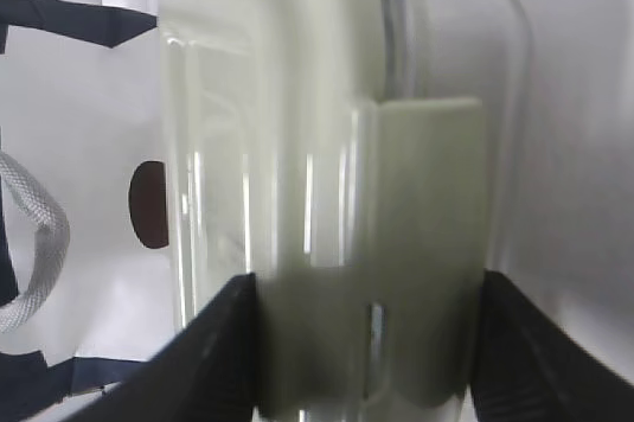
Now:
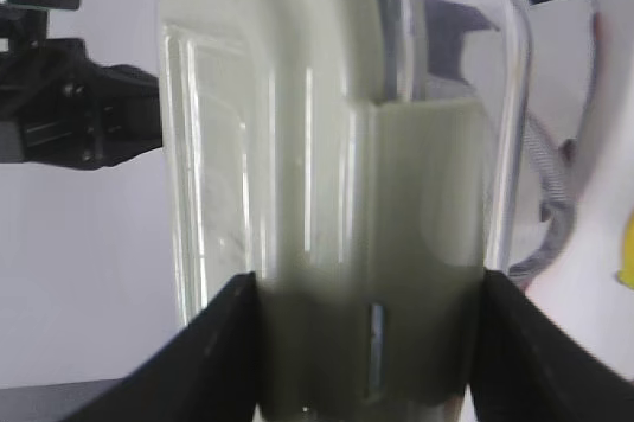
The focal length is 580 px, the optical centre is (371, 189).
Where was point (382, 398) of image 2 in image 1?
moved
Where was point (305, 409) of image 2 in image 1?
moved
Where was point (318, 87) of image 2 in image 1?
moved
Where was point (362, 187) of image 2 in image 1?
moved
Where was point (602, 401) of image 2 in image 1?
on the gripper
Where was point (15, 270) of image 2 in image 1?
out of view
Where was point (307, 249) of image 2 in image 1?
moved
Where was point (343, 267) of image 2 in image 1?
moved
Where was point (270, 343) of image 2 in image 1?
on the gripper
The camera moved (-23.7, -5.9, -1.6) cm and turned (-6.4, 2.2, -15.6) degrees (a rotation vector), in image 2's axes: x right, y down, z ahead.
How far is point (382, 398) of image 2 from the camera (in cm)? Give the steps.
In image 1: it moved, so can't triangulate
Estimated depth ≈ 9.3 cm
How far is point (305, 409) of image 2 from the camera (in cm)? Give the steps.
In image 1: it moved, so can't triangulate
Estimated depth ≈ 10.0 cm
